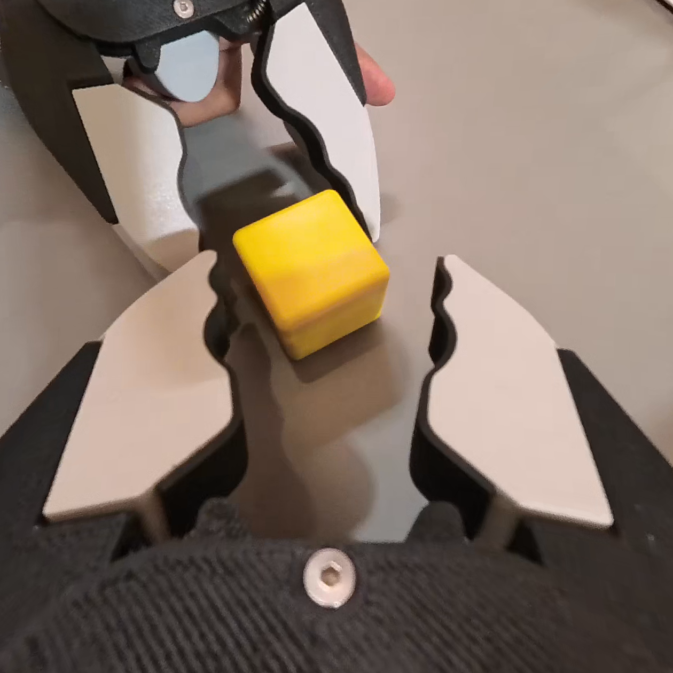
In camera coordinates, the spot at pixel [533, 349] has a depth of 93 mm.
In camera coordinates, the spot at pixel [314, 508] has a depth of 159 mm.
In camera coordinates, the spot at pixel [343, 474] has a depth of 162 mm.
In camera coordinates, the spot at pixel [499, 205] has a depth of 196 mm.
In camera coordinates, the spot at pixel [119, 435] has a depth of 74 mm.
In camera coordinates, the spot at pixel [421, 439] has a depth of 78 mm.
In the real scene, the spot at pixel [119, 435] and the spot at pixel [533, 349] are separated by 81 mm, point to point.
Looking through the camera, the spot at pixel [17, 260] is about 188 mm away.
